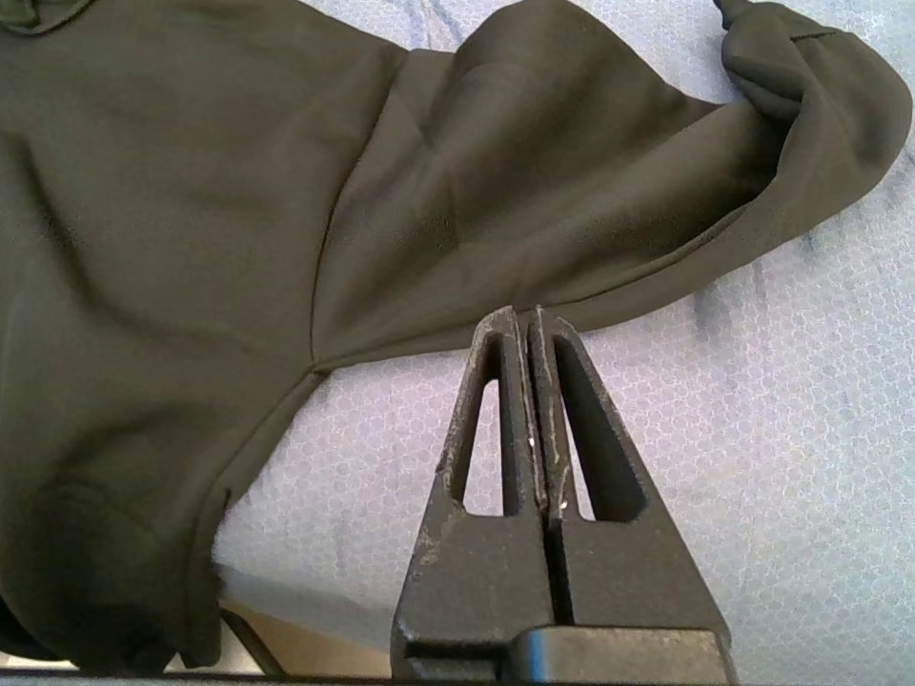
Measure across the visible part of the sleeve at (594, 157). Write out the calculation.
Actual span ≈ 35.5 cm
Endpoints: (338, 198), (909, 109)
Span in the image = √((909 − 338)² + (198 − 109)²) = 578 px
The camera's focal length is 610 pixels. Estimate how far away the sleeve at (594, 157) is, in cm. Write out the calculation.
Distance = focal length × actual span / span in the image = 610 × 35.5 / 578 = 37.5 cm
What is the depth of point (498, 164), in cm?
34.1
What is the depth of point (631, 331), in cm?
34.7
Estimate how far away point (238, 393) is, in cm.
31.6
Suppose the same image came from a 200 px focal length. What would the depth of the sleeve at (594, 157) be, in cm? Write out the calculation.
Distance = focal length × actual span / span in the image = 200 × 35.5 / 578 = 12.3 cm
